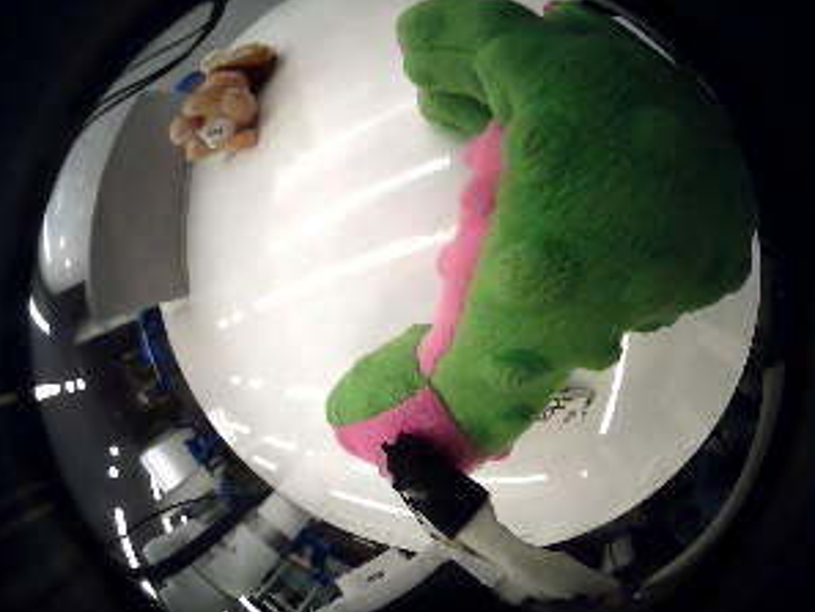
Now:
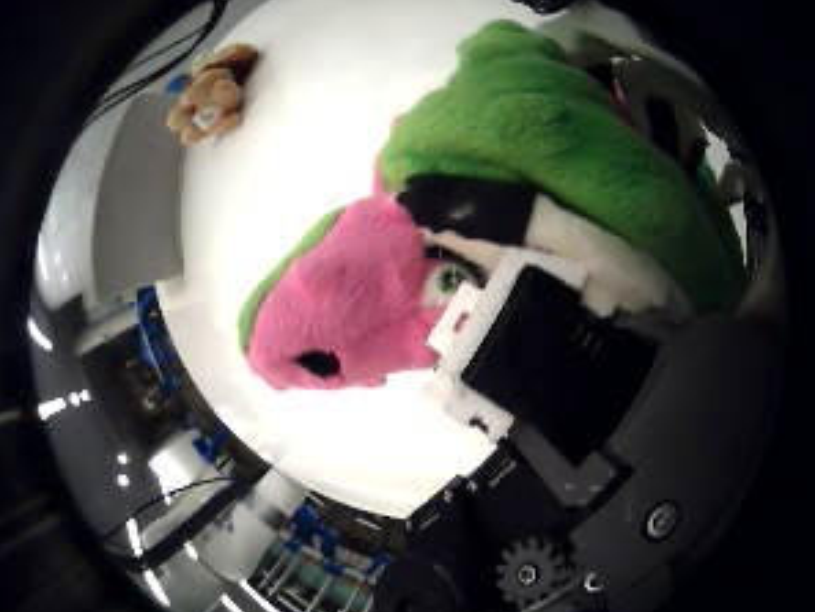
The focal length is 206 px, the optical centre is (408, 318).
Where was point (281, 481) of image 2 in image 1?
[284, 505]
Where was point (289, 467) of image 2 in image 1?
[291, 492]
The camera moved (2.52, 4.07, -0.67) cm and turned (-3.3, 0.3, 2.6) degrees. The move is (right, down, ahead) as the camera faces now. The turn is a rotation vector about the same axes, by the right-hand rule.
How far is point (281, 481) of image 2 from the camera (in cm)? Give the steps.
Match in image 1: (284, 505)
Lens distortion: too large to triangulate
Depth ≈ 29.6 cm
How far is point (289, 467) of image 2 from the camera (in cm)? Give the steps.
Match in image 1: (291, 492)
Lens distortion: too large to triangulate
Depth ≈ 27.3 cm
